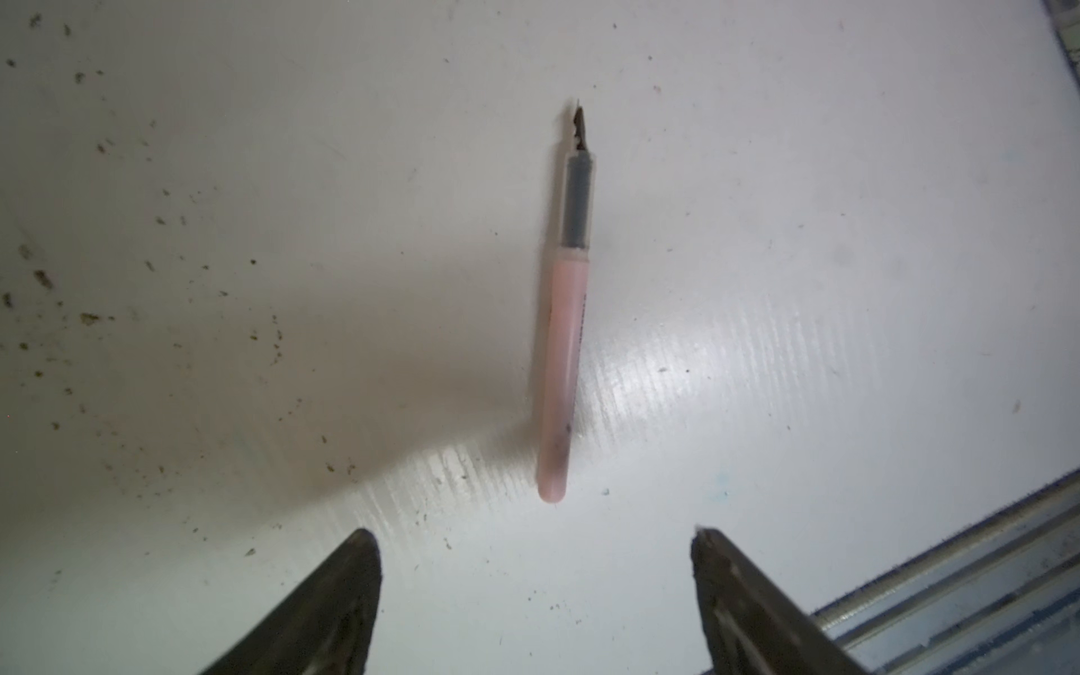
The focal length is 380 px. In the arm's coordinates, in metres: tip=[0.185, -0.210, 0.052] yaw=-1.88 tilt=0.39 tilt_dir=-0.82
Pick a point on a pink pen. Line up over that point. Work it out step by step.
Pink pen: pixel (564, 327)
Going straight down, the gripper lands at: (511, 469)
Offset right in the image ~ 0.017 m
Offset up in the image ~ 0.049 m
Image right, in the arm's axes = (cos(yaw), sin(yaw)) = (cos(-1.88), sin(-1.88)) = (-0.304, -0.953)
Image up, in the arm's axes = (-sin(yaw), cos(yaw)) = (0.953, -0.304)
Move = offset right * image right + offset up * image up = 0.017 * (-0.304, -0.953) + 0.049 * (0.953, -0.304) = (0.042, -0.031) m
Target = tip + move = (0.185, -0.210) + (0.042, -0.031) = (0.227, -0.241) m
Distance to move = sqrt(0.042**2 + (-0.031)**2) = 0.052 m
Already lined up (within 0.02 m)? 0.052 >= 0.02, so no
